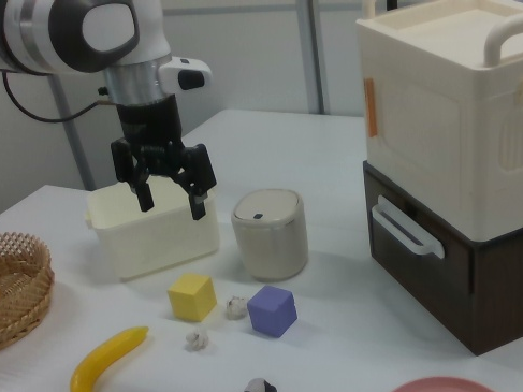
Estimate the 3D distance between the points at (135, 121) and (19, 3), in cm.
18.2
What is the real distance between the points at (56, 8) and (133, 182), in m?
0.283
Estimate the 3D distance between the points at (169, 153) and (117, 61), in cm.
13.0
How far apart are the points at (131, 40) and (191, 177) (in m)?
0.202
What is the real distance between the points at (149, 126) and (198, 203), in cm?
12.0
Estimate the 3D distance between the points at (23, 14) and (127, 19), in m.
0.105
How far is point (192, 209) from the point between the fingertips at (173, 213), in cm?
5.0
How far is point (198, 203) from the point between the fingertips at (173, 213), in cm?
6.0
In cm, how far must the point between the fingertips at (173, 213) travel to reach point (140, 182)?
6.2
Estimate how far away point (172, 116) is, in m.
0.824
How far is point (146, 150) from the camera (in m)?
0.859
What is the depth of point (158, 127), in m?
0.814
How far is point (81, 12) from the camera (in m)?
0.667
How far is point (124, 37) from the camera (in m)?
0.713
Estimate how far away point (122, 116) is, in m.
0.814
